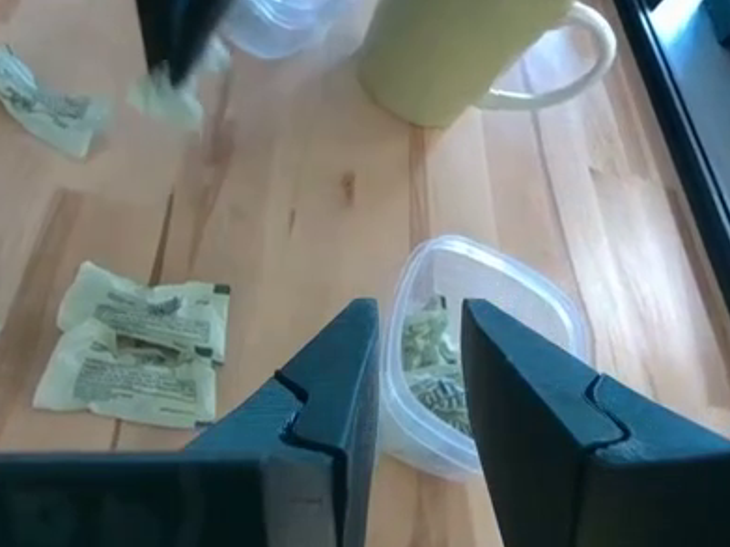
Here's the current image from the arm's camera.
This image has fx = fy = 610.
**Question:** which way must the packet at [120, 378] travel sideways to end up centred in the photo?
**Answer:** right

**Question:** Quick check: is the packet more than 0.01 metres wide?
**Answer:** yes

